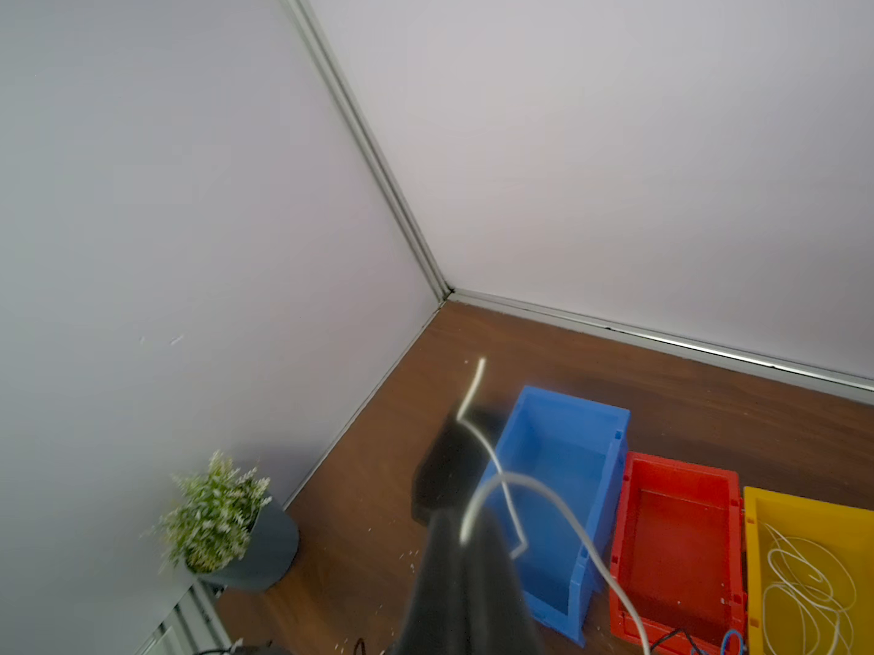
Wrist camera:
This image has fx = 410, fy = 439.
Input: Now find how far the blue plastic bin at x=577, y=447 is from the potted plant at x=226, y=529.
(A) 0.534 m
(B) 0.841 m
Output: (A) 0.534 m
